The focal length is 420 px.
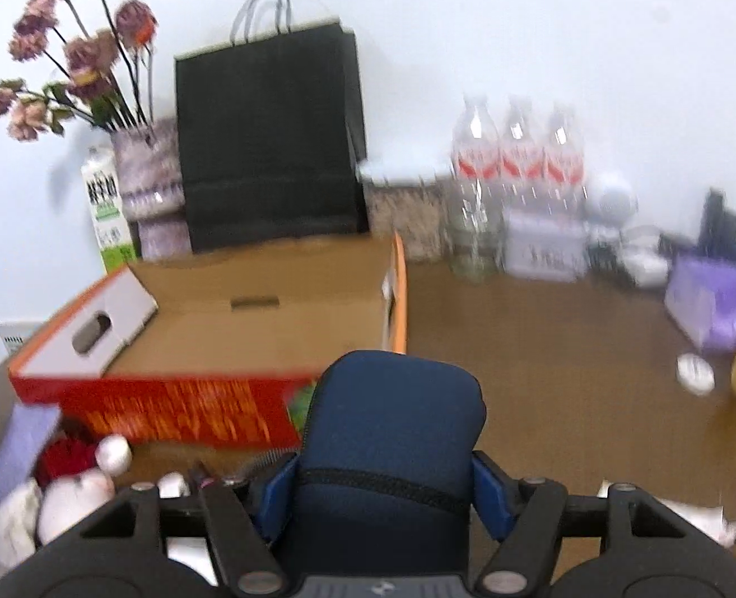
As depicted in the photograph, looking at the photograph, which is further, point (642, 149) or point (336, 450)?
point (642, 149)

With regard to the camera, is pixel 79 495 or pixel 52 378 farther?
pixel 52 378

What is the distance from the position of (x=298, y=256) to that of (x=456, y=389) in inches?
13.00

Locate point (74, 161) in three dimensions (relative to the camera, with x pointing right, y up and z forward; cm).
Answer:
(-61.2, 31.4, 68.6)

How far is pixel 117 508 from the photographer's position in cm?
7.1

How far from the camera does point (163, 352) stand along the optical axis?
0.391 meters

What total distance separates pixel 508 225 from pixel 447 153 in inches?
6.62

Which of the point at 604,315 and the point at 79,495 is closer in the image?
the point at 79,495

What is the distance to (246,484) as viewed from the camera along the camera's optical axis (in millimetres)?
98

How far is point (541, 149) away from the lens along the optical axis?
1.706ft

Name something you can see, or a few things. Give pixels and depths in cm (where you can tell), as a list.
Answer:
- purple cloth (8, 460)
- purple pack (720, 299): 31.4 cm
- plush toy (64, 500): 16.7 cm
- dark blue zip pouch (395, 405): 13.2 cm

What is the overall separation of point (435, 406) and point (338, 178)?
17.00 inches

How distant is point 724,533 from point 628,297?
1.100 ft

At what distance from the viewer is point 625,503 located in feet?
0.230

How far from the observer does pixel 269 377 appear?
0.755ft

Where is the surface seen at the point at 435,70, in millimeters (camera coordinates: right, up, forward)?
(92, 334, 535)

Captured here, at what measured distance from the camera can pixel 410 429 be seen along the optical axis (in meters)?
0.125

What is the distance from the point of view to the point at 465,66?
1.720 feet
